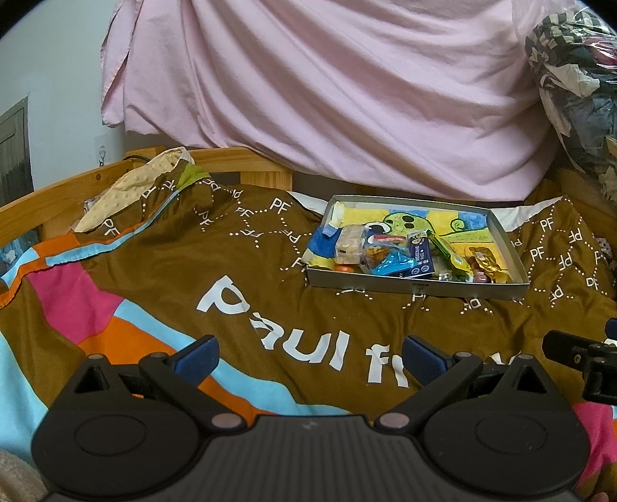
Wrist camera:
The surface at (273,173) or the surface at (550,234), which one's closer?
The surface at (550,234).
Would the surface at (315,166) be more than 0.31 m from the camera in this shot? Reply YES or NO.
YES.
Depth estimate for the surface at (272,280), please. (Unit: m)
About 0.397 m.
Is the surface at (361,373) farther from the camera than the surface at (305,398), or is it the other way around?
The surface at (361,373).
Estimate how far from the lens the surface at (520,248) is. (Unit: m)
About 0.452 m.
